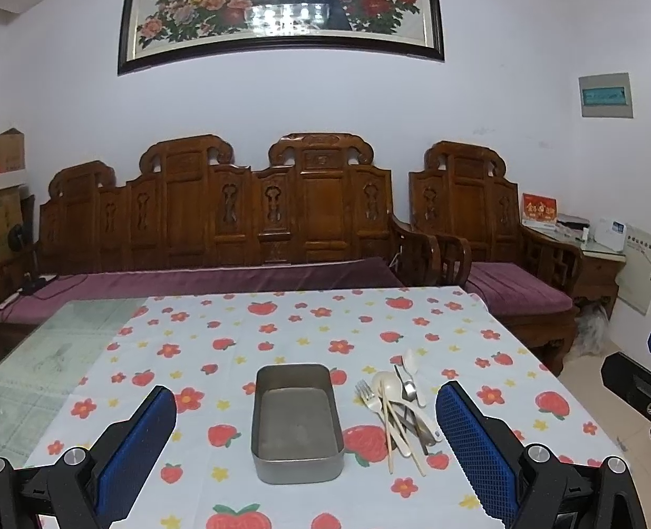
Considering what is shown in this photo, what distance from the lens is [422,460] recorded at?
392 mm

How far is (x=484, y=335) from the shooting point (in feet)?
2.384

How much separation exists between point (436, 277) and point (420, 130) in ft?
3.052

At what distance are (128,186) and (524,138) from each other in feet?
7.555

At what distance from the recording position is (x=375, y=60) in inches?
57.96

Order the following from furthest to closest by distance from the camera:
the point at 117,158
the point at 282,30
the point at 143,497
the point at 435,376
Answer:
the point at 117,158, the point at 282,30, the point at 435,376, the point at 143,497

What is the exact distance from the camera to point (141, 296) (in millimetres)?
1186

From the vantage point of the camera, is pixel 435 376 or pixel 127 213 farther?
pixel 127 213

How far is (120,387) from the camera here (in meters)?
0.513

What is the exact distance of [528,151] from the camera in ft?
5.342

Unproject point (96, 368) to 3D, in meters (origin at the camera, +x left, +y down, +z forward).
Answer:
(0.506, 0.219, 0.558)

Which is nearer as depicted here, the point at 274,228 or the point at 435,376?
the point at 435,376

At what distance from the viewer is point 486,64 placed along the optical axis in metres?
1.491

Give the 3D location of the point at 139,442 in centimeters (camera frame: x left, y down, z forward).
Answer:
(5.4, 5.1, 7.3)

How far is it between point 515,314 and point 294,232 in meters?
1.079

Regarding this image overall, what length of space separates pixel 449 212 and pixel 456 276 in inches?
24.81

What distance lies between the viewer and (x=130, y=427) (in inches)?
2.87

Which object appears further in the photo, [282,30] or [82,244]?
[82,244]

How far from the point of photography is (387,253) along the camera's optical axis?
1630mm

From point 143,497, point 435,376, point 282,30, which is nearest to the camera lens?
point 143,497

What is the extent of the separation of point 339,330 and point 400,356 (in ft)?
0.545

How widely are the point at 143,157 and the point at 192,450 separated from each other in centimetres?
159.2

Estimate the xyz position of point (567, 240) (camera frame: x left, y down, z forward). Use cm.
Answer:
(-133.2, -16.7, 142.0)
